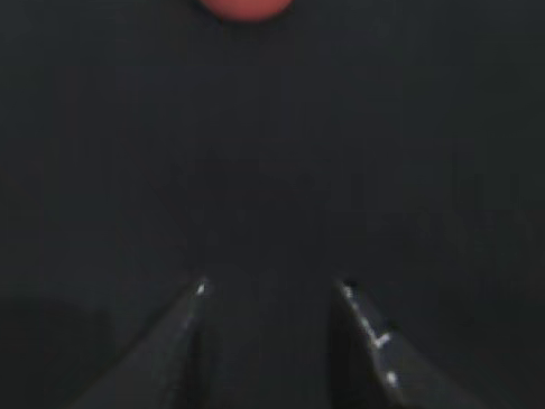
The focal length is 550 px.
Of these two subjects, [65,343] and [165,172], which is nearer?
[65,343]

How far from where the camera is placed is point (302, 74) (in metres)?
0.387

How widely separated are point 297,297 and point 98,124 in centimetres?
17.1

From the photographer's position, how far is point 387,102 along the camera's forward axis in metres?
0.379

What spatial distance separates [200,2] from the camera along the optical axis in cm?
41.6

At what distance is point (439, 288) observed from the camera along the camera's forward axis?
12.39 inches

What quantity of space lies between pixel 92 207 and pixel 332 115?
0.544 ft

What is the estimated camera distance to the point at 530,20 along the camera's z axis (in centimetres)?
42.7

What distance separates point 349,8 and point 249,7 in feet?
0.273

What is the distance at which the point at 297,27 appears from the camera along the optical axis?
410 millimetres

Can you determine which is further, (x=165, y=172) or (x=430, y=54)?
(x=430, y=54)

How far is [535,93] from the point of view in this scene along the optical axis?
0.391m

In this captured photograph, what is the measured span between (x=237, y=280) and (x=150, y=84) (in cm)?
15.5

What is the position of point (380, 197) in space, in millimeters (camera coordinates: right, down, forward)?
(66, -4, 341)

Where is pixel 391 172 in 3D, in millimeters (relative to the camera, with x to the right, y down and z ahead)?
(76, -21, 351)

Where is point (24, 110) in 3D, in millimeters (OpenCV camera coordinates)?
(-163, -62, 358)

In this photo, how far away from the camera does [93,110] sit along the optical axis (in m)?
0.361

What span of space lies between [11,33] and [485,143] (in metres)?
0.339

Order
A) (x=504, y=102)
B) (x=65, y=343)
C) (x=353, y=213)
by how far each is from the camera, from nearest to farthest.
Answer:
1. (x=65, y=343)
2. (x=353, y=213)
3. (x=504, y=102)

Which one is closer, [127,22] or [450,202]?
[450,202]

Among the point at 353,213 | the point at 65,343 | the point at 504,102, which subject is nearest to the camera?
the point at 65,343

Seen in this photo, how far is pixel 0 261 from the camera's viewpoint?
0.306m

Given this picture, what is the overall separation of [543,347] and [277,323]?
14.2 centimetres
